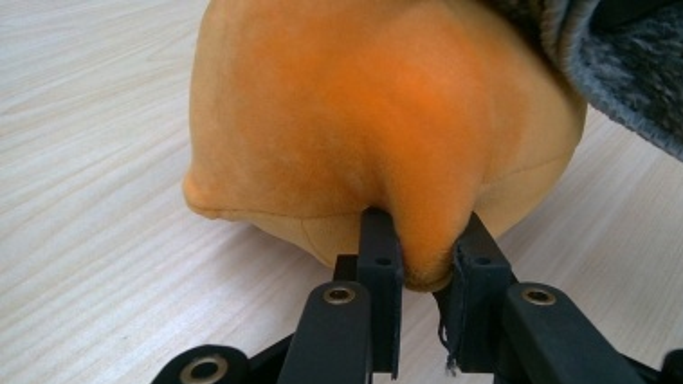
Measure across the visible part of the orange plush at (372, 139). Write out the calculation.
True size: about 9.9 cm
Endpoints: (192, 126), (569, 154)
Size in the image = sqrt((569 - 192)^2 + (154 - 126)^2) = 378 px
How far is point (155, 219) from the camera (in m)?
0.167
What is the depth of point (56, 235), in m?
0.157
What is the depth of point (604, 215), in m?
0.201
